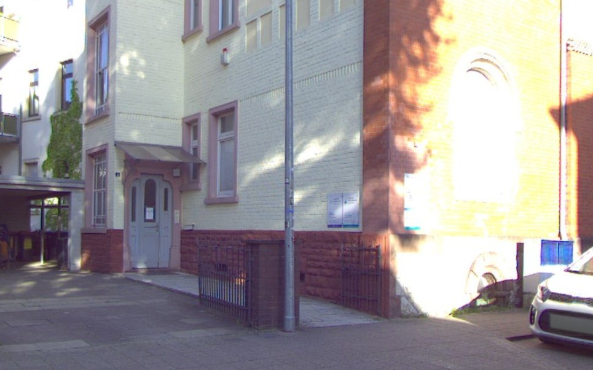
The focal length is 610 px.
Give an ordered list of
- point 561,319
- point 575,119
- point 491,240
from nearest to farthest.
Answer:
point 561,319 → point 491,240 → point 575,119

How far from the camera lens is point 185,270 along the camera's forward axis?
14.7 meters

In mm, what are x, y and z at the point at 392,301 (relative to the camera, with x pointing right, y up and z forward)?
(1570, -1880, 10329)

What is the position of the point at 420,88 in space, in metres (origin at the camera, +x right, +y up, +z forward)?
(2.11, 1.62, 11.14)

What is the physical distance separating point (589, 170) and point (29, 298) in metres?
11.9

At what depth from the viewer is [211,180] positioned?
1510cm

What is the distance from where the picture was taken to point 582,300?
26.6 ft

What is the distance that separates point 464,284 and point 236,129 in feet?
19.7

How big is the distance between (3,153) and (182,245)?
14.7 metres

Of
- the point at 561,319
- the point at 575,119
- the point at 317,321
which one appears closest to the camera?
the point at 561,319

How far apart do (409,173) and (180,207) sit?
24.5 feet

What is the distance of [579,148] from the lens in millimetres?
13996

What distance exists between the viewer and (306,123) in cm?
1218

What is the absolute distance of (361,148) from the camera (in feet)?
35.6

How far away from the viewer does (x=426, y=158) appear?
439 inches

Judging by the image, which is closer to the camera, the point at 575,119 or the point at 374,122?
the point at 374,122

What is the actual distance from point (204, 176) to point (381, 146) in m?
6.00

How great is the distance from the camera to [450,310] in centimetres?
1056

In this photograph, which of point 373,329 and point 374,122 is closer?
point 373,329

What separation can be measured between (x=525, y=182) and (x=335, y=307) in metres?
5.20

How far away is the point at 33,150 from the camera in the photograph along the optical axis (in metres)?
24.9

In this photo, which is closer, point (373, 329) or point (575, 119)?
point (373, 329)

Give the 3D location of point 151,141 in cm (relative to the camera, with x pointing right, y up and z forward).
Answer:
(-385, 112, 1571)
